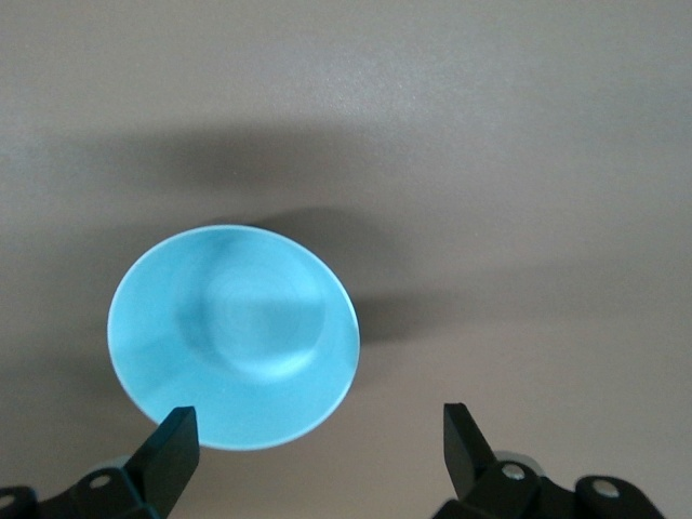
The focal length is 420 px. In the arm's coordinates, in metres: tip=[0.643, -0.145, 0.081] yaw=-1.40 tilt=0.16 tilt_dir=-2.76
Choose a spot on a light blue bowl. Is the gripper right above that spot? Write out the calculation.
Light blue bowl: pixel (231, 323)
Where the gripper would land: (323, 329)
Gap right in the image ≈ -0.053 m
Gap up in the image ≈ 0.002 m
Image right, in the arm's axes = (cos(yaw), sin(yaw)) = (cos(-1.40), sin(-1.40)) = (0.170, -0.985)
Image up, in the arm's axes = (-sin(yaw), cos(yaw)) = (0.985, 0.170)
Move = gap right · image right + gap up · image up = -0.053 · (0.170, -0.985) + 0.002 · (0.985, 0.170) = (-0.007, 0.053) m
Goal = tip + move = (0.643, -0.145) + (-0.007, 0.053) = (0.636, -0.092) m
Distance to move = √((-0.007)² + 0.053²) = 0.053 m
Lined up (within 0.02 m)? 0.053 ≥ 0.02, so no
